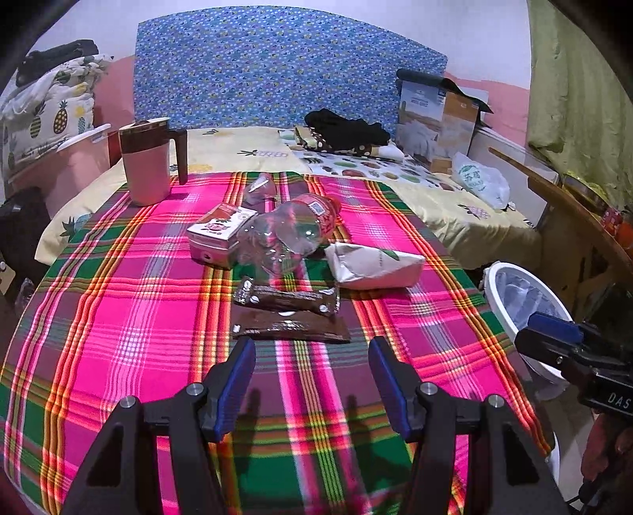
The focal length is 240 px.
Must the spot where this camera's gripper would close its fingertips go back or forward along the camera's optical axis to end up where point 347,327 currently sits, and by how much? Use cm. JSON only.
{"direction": "forward", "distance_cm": 7.1}

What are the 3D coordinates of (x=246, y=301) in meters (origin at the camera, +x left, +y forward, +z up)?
(0.058, 0.201, -0.020)

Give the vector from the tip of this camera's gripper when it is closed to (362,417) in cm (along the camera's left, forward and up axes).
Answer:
(-3.3, 1.4, -6.0)

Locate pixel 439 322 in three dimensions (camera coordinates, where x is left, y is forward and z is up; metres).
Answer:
(-0.128, 0.222, -0.045)

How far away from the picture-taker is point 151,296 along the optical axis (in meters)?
0.19

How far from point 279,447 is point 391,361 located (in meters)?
0.09

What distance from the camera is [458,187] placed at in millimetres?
965

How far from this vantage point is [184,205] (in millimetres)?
321

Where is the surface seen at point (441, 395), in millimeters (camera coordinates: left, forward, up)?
(-43, 68, -40)

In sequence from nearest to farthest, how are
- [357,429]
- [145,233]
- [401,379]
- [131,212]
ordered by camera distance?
[401,379] < [357,429] < [145,233] < [131,212]

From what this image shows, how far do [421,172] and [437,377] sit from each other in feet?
3.81

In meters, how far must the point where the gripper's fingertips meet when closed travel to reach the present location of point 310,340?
0.06

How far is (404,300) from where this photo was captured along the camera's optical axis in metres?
0.24

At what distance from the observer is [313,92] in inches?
43.06

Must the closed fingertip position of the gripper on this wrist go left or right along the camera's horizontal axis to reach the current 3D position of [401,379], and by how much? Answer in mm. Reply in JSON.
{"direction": "right", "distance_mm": 32}

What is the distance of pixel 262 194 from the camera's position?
35.3 cm

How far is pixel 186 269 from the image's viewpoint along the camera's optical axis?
225 millimetres

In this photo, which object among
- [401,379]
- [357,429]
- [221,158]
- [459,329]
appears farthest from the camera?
[221,158]

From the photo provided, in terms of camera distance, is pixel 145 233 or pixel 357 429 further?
pixel 145 233

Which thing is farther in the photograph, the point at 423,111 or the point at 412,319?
the point at 423,111

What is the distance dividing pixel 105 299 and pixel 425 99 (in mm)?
1486

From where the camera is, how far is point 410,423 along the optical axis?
62mm

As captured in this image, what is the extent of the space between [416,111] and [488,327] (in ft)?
4.42

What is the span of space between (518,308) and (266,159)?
864 millimetres

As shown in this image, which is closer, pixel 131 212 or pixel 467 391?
pixel 467 391

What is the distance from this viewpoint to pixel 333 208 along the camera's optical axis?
26.8 centimetres

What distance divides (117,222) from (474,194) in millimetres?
1276
